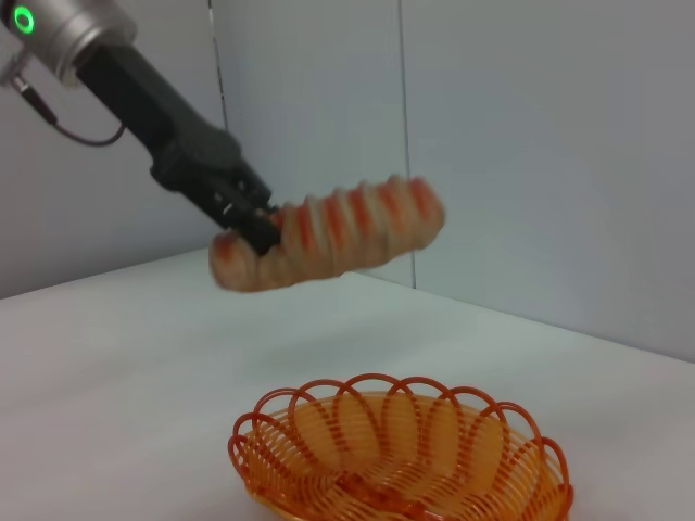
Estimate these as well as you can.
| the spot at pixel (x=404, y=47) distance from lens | 671 millimetres |
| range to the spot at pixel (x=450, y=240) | 694 millimetres |
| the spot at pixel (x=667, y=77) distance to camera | 476 millimetres |
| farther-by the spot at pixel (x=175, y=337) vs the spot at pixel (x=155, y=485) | 256 millimetres |
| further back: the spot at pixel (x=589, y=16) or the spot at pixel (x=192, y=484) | The spot at pixel (x=589, y=16) |
